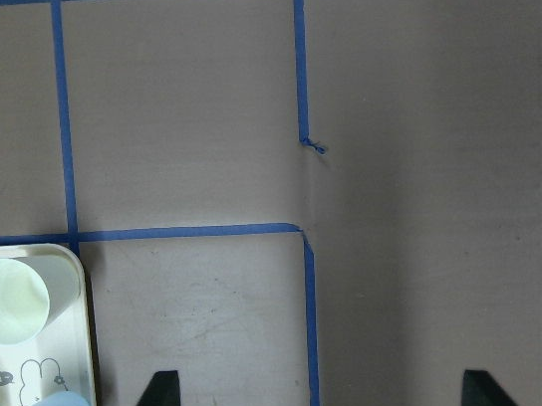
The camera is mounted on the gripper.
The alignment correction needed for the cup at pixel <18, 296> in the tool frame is 11.6 in to the left and 2.5 in down.
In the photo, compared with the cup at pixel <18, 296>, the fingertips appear lower.
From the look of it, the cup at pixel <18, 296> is 18.8 in from the camera.
